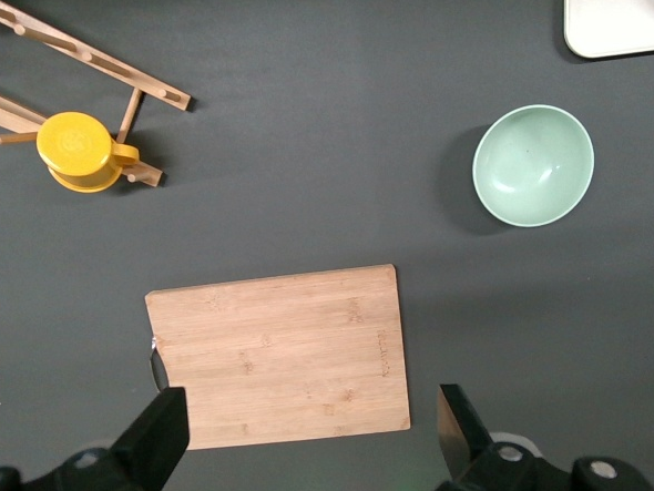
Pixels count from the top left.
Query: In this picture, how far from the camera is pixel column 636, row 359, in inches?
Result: About 22.3in.
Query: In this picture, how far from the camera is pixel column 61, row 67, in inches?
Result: About 20.8in.
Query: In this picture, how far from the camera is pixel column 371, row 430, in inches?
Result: About 23.5in.
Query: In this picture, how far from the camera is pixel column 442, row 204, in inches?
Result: About 21.2in.
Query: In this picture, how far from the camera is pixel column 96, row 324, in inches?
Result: About 23.4in.
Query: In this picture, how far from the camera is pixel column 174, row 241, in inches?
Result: About 22.3in.
